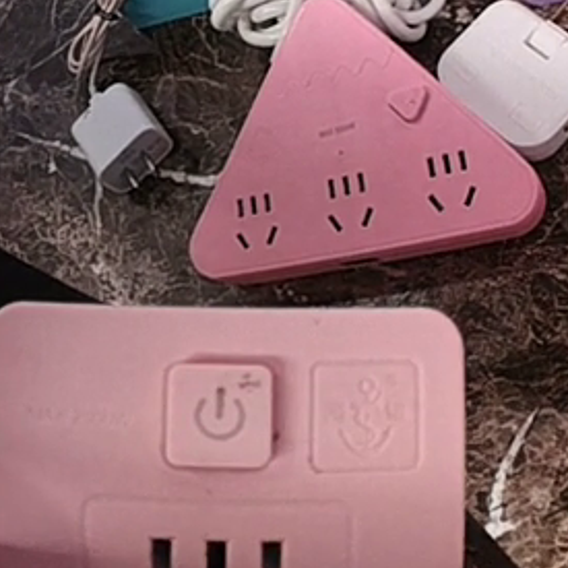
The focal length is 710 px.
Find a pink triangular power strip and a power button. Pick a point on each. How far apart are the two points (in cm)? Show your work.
Pink triangular power strip: at (356, 166), depth ≈ 28.0 cm
Power button: at (219, 403), depth ≈ 7.7 cm
Gap in the image plane ≈ 6.4 cm
Depth gap = 28.0 − 7.7 = 20.3 cm
Total distance = √(gap in the image plane² + depth gap²) = √(6.4² + 20.3²) = 21.3 cm
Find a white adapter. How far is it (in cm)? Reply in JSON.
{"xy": [517, 69], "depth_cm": 27.8}
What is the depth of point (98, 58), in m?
0.413
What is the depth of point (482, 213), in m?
0.252
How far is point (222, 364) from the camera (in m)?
0.078
